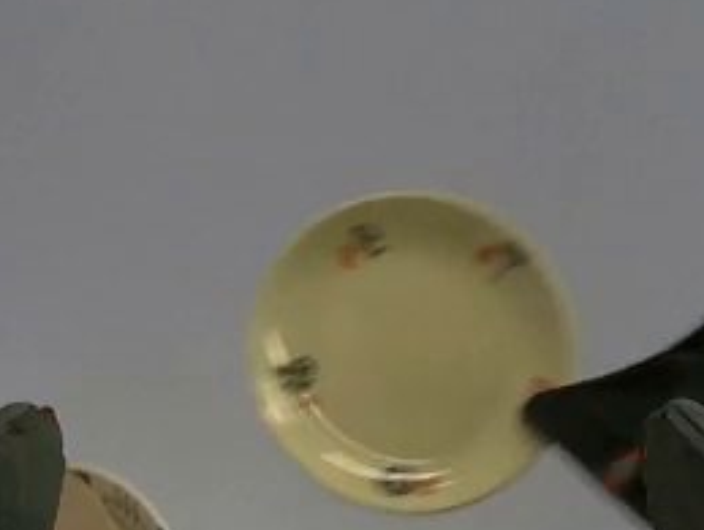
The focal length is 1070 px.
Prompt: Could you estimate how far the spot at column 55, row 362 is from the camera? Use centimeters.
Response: 84.4 centimeters

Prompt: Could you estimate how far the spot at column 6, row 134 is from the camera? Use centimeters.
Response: 77.6 centimeters

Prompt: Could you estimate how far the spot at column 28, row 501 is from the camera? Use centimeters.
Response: 13.8 centimeters

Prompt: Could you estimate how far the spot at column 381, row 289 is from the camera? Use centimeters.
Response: 50.0 centimeters

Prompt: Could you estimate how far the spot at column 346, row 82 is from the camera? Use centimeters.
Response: 80.2 centimeters

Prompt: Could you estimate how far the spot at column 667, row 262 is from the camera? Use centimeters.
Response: 90.1 centimeters

